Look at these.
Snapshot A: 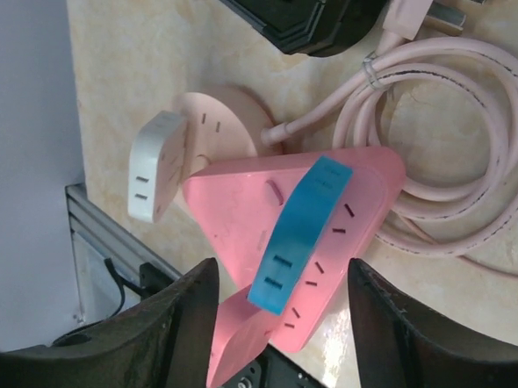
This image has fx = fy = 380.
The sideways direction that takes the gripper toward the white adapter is left.
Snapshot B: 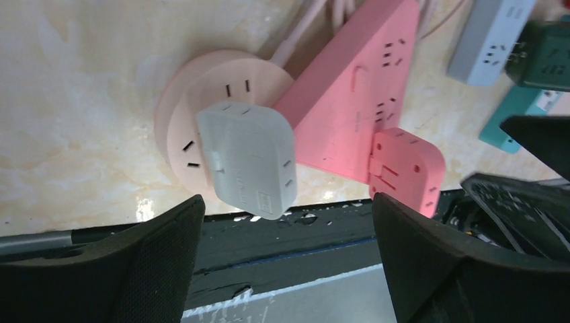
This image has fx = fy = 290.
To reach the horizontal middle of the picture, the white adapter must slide left.
